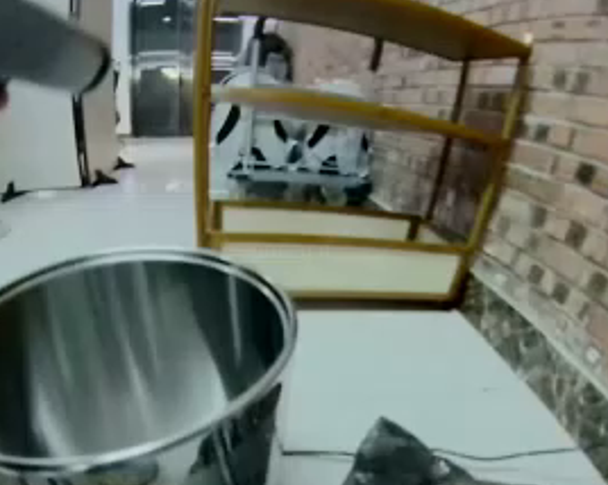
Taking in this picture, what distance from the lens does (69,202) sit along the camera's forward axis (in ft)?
5.33

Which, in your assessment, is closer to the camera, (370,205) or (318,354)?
(318,354)

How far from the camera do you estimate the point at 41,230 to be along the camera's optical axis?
1.24m

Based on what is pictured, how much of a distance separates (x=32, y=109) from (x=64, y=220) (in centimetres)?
87.8

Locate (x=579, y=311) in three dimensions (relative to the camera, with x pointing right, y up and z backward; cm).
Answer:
(53.5, -9.6, -55.9)

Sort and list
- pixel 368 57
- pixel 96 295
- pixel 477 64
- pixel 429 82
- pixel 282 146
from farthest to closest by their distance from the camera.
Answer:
pixel 368 57 > pixel 282 146 > pixel 429 82 > pixel 477 64 > pixel 96 295

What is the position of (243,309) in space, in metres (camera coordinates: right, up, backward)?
(-0.053, -0.056, -0.294)

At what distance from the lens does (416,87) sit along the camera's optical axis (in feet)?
4.16

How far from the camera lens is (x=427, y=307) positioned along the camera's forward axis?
2.923 ft

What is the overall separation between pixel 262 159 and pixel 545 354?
1282mm

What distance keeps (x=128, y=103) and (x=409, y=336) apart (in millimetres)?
5381

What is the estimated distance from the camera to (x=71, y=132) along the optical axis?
5.777ft

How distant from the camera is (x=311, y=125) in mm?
1537

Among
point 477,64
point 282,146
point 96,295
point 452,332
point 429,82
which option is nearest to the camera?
point 96,295

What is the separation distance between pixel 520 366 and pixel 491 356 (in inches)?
2.88

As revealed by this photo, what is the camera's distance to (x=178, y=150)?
139.00 inches

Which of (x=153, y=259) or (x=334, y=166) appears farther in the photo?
(x=334, y=166)

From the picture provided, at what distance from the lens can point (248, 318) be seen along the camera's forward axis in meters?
0.29

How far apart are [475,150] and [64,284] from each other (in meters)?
0.99

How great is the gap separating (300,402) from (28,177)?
85.41 inches

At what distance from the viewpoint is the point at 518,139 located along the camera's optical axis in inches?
30.70

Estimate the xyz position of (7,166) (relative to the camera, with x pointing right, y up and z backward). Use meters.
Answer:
(-1.708, 0.574, -1.755)

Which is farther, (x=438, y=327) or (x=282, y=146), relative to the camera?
(x=282, y=146)
